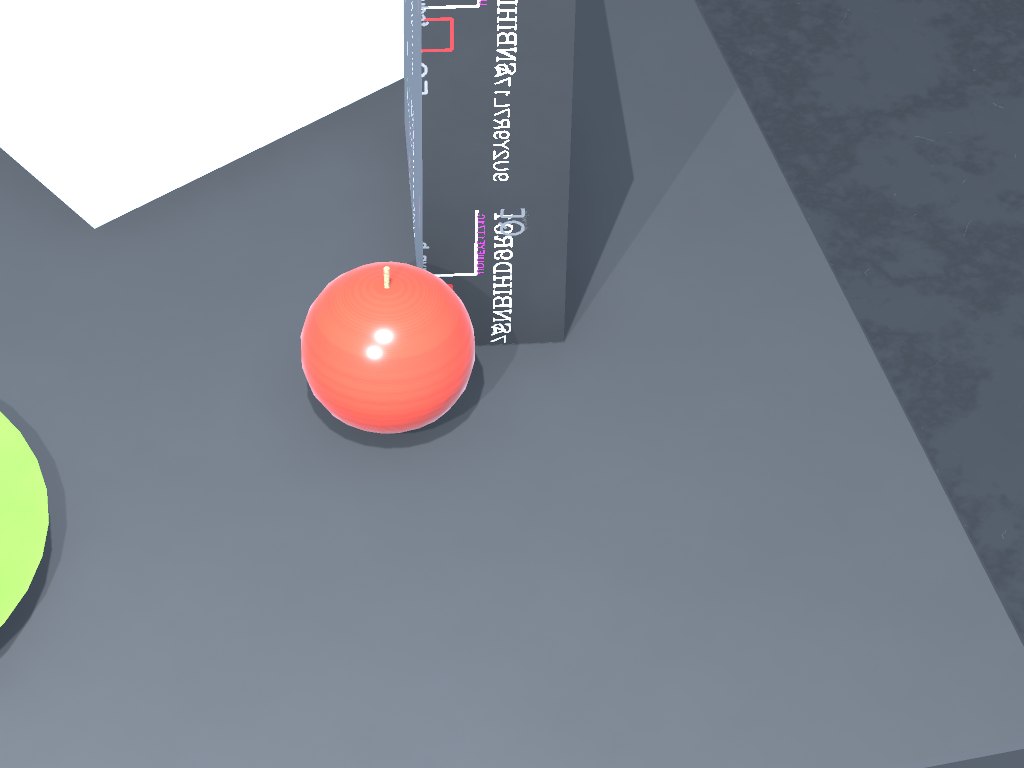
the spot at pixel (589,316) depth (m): 1.4
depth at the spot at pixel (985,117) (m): 2.9
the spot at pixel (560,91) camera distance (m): 1.3
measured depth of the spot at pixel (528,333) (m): 1.4
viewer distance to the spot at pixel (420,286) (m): 1.3
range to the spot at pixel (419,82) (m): 1.3
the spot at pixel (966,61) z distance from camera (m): 3.0
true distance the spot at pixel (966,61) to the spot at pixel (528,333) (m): 1.7
